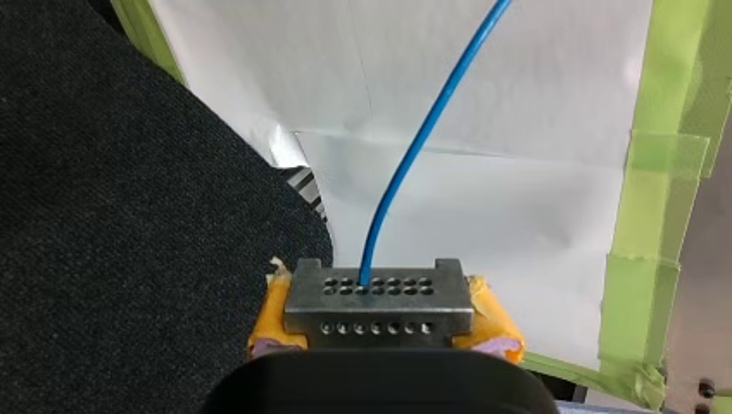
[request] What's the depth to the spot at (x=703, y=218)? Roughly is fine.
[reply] Depth: 0.30 m.
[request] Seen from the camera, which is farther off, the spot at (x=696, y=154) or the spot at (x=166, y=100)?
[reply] The spot at (x=166, y=100), I'd say.
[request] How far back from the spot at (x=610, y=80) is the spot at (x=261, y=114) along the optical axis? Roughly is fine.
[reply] I'd say 0.18 m.
